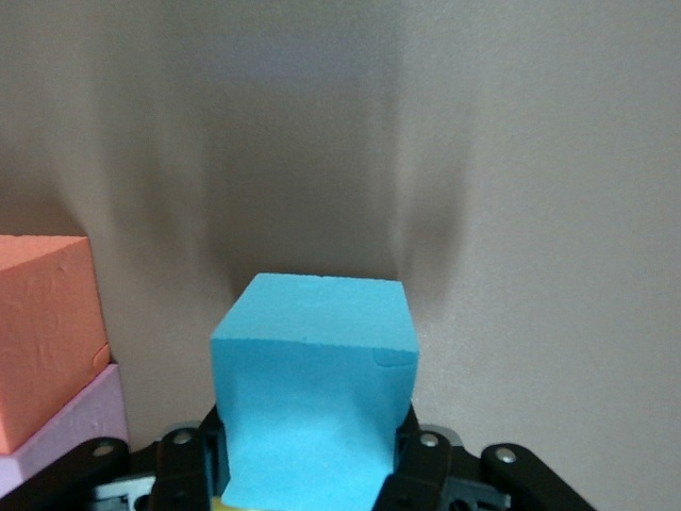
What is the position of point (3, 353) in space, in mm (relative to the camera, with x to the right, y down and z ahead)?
(-114, 32, 138)

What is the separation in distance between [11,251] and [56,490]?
10.6 cm

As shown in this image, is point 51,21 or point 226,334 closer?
point 226,334

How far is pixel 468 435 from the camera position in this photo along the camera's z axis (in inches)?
7.68

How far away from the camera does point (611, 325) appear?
176 millimetres

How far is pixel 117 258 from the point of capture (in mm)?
180

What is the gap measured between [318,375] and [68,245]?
0.12 meters

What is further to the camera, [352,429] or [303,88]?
[303,88]

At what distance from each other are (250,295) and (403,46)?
0.347 ft

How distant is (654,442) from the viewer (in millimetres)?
191

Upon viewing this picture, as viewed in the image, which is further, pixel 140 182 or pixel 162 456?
pixel 140 182

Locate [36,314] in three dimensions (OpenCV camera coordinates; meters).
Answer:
(-0.114, 0.020, 0.152)

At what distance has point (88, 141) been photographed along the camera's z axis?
0.17 meters

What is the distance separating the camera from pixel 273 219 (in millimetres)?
170

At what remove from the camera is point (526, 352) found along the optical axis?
181 millimetres

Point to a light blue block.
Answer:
(314,384)

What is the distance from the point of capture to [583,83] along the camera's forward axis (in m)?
0.15

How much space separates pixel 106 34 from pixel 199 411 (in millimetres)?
166
